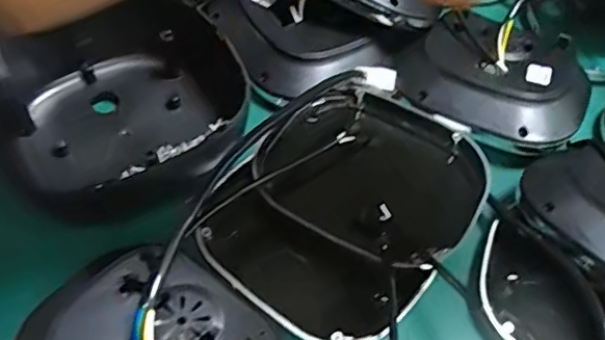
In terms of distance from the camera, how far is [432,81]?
429 millimetres

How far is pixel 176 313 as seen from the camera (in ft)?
1.04

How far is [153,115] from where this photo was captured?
43.8 cm

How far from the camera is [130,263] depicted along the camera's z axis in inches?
13.17

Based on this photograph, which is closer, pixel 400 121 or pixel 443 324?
pixel 443 324

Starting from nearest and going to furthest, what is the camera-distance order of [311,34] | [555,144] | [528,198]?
[528,198], [555,144], [311,34]

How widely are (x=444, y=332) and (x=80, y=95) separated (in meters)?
0.29

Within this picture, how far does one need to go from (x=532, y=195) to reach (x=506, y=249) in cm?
4.7

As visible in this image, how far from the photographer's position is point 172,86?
453 millimetres

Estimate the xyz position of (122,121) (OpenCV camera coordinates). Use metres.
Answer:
(-0.123, -0.033, 0.434)

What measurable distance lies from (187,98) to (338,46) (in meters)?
0.12

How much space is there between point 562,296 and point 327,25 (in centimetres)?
25.3

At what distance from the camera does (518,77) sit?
1.389ft

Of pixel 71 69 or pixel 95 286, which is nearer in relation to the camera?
pixel 95 286

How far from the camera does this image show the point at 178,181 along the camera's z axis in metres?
0.38

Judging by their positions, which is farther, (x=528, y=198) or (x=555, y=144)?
(x=555, y=144)

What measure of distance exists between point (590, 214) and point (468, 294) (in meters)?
0.09

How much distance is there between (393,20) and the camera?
1.467ft

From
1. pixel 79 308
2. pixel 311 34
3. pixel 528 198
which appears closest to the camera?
pixel 79 308

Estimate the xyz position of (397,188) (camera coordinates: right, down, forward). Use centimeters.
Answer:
(6.3, 1.2, 39.9)

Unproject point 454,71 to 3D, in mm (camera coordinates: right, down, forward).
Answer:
(109, -70, 433)

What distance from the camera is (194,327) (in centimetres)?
31.4
